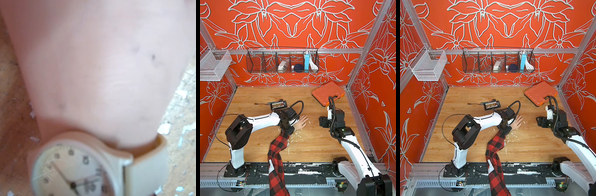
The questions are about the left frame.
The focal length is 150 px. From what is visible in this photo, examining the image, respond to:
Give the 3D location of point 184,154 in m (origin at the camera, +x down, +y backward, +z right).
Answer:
(0.039, -0.107, 0.064)

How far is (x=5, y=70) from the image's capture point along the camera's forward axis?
8.6 centimetres

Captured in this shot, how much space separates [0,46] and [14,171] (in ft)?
0.251

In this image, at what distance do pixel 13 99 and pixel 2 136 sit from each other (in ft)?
0.080

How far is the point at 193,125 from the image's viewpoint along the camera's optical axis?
0.102 meters

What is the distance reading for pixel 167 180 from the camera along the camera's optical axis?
11.1cm

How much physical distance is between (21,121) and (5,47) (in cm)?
4.2

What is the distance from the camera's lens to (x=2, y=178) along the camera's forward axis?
10.1 cm

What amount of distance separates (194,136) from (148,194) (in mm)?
71

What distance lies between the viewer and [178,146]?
4.15 inches

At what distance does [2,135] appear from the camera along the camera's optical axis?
0.310 feet

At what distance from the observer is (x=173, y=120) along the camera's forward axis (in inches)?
3.96

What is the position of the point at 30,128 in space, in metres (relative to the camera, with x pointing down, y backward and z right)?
(0.018, -0.095, -0.043)

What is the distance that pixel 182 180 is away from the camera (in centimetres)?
11.3

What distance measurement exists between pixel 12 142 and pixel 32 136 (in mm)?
13

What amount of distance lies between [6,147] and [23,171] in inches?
0.80

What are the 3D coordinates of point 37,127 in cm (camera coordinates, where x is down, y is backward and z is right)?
(1.8, -9.5, -3.9)

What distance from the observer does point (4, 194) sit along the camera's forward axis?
0.104 m
